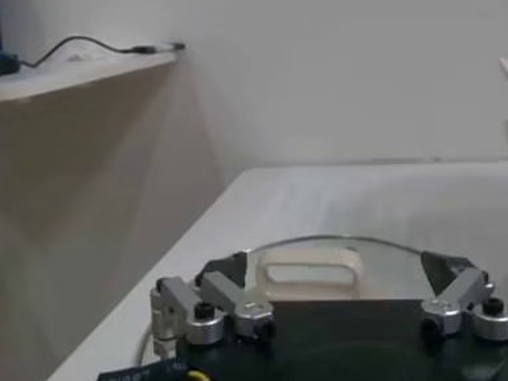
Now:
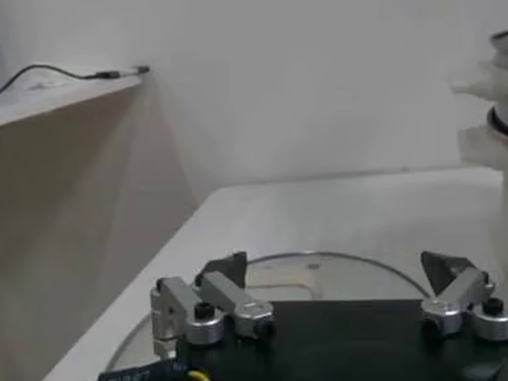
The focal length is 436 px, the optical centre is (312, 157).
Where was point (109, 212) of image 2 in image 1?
[137, 187]
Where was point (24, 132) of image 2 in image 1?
[59, 104]
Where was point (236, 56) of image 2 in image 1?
[271, 36]
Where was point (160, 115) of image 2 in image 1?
[193, 93]
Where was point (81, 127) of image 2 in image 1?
[114, 101]
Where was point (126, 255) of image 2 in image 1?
[152, 231]
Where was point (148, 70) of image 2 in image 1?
[183, 47]
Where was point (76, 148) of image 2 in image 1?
[108, 122]
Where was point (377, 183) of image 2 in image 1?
[408, 171]
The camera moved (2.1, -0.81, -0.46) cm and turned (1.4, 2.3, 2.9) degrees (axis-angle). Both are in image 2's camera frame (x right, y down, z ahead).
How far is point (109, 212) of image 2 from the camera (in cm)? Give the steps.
Same point in image 1: (137, 187)
Lens distortion: small
Corrected for the turn = (137, 187) rotated by (-1.4, -2.3, -2.9) degrees = (118, 208)
Disparity in x = 118 - 109 = 9 px, too small to triangulate
Estimated depth ≈ 79.5 cm
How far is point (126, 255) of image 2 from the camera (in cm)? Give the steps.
Same point in image 1: (152, 231)
Lens distortion: small
Corrected for the turn = (152, 231) rotated by (-1.4, -2.3, -2.9) degrees = (135, 252)
Disparity in x = 135 - 126 = 9 px, too small to triangulate
Estimated depth ≈ 81.9 cm
